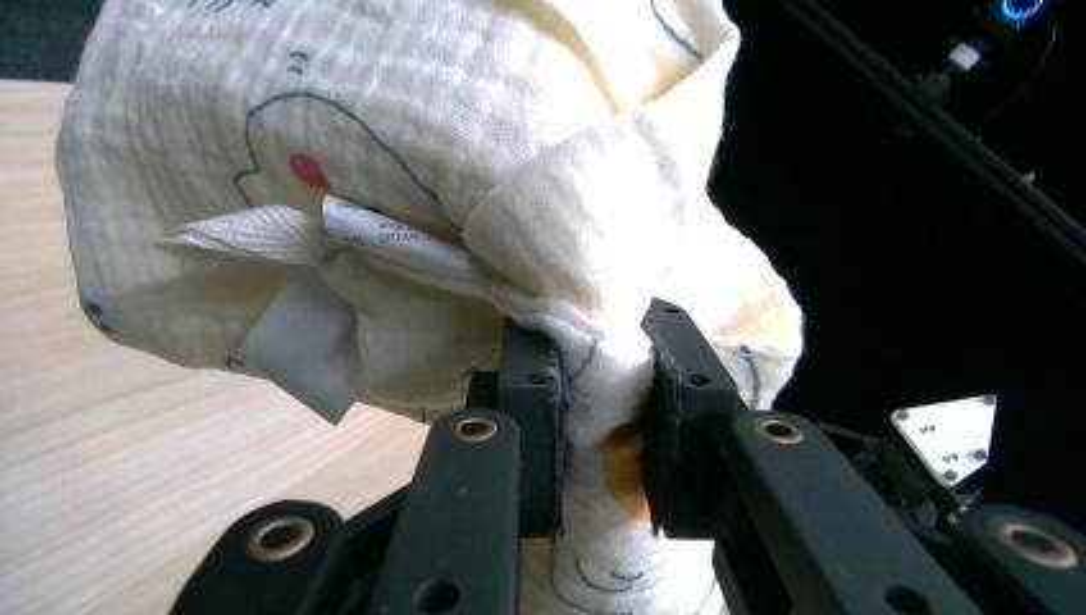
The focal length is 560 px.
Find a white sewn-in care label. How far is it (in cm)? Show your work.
Pixel: (364, 229)
Edge pixels: (324, 214), (488, 274)
Size in the image = √((488 - 324)² + (274 - 214)²) = 175 px
Actual size ≈ 2.8 cm
Distance = focal length × actual size / size in the image = 560 × 2.8 / 175 = 9.0 cm
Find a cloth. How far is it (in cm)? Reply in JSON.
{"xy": [510, 121], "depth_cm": 8.5}
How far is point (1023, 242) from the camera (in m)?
0.90
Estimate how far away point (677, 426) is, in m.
0.08
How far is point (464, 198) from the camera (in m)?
0.09
